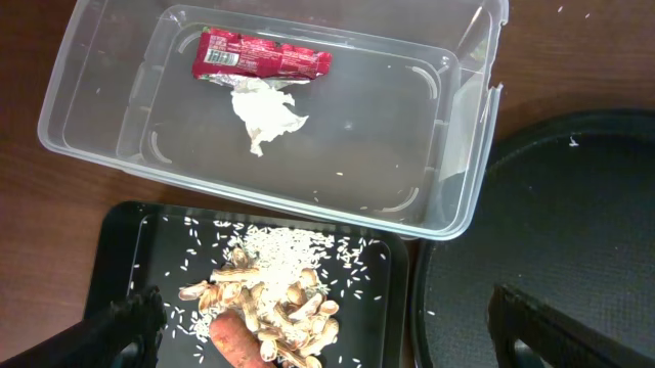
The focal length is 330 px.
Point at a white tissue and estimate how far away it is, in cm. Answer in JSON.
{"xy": [264, 112], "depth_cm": 29.8}
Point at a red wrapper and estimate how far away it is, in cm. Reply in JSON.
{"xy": [260, 56], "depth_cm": 33.8}
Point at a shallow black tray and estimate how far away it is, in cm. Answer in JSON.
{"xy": [122, 255], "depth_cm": 31.9}
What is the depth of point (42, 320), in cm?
32.9
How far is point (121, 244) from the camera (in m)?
0.32
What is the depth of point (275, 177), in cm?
32.6
